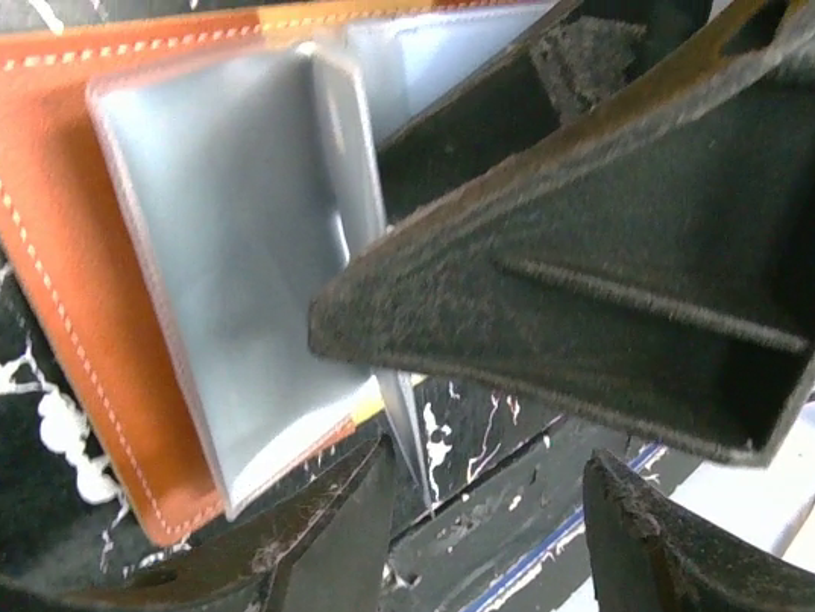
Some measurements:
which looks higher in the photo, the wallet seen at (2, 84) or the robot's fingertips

The wallet seen at (2, 84)

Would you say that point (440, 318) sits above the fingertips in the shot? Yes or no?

Yes

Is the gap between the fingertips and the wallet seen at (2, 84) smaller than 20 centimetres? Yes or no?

Yes

